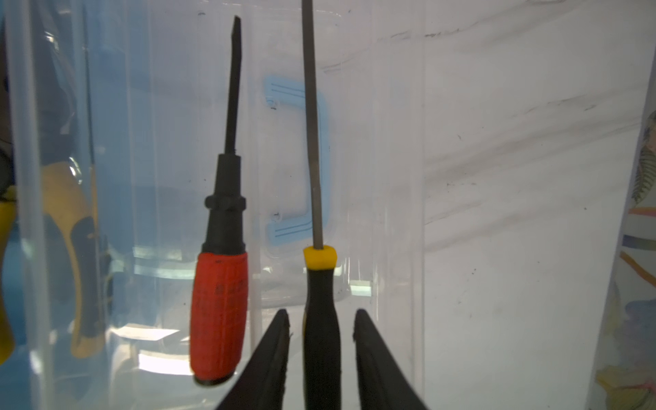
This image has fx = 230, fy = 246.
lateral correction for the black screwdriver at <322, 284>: 0.2 centimetres right
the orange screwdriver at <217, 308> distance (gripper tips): 4.0 centimetres
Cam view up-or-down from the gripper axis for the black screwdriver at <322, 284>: up
